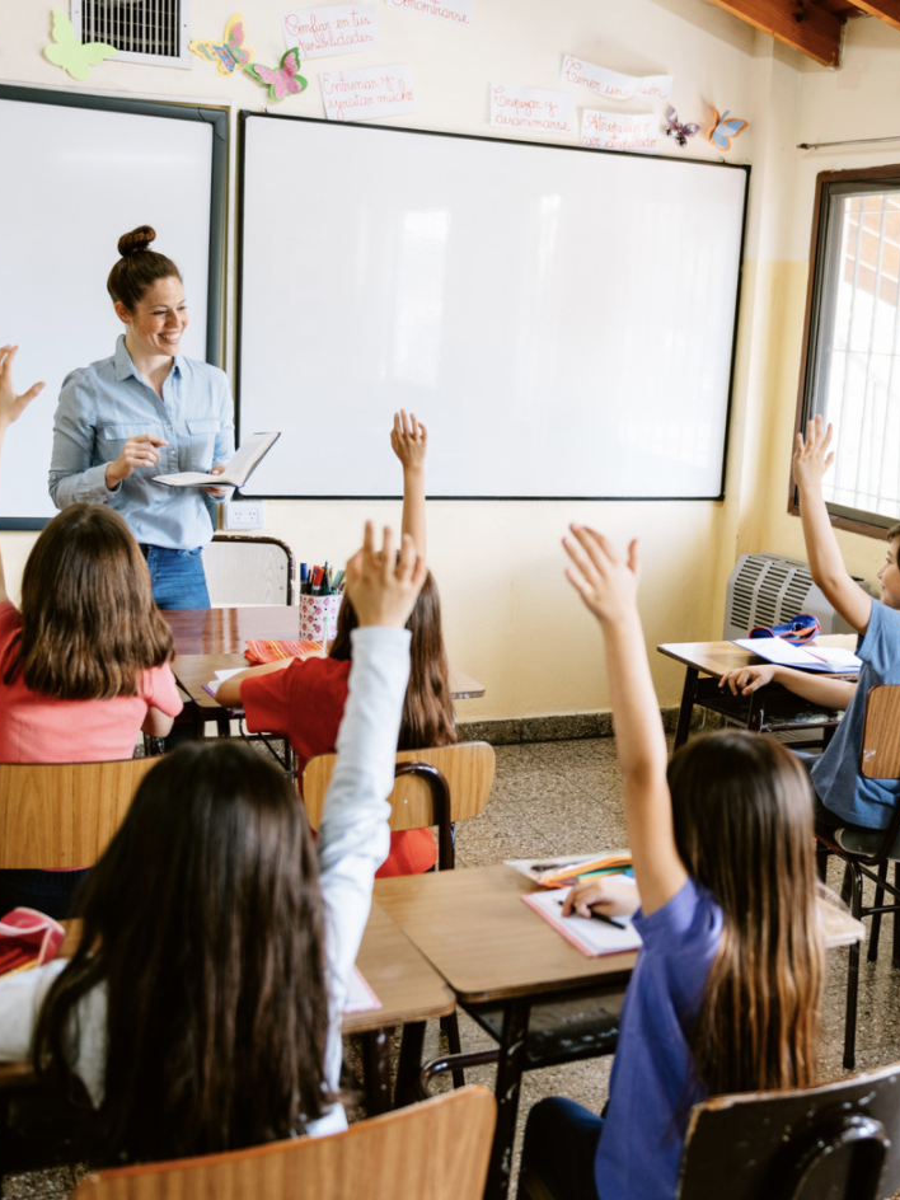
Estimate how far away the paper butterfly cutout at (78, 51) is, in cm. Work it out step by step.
Edges: (50, 12), (114, 54)
Real span ≈ 22.1 cm
Apparent span = sqrt((114 - 50)^2 + (54 - 12)^2) = 77 px
Focal length ≈ 1390 px
Distance = focal length * real span / apparent span = 1390 * 22.1 / 77 = 398.9 cm
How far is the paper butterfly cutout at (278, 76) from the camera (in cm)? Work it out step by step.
Edges: (244, 69), (298, 50)
Real span ≈ 17.9 cm
Apparent span = sqrt((298 - 244)^2 + (69 - 50)^2) = 57 px
Distance = focal length * real span / apparent span = 1390 * 17.9 / 57 = 436.5 cm
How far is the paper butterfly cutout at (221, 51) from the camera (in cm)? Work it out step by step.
Edges: (189, 49), (242, 16)
Real span ≈ 19.0 cm
Apparent span = sqrt((242 - 189)^2 + (49 - 16)^2) = 62 px
Distance = focal length * real span / apparent span = 1390 * 19.0 / 62 = 426.0 cm
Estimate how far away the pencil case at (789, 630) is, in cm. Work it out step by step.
Edges: (749, 637), (816, 618)
Real span ≈ 19.7 cm
Apparent span = sqrt((816 - 749)^2 + (637 - 618)^2) = 70 px
Distance = focal length * real span / apparent span = 1390 * 19.7 / 70 = 391.2 cm
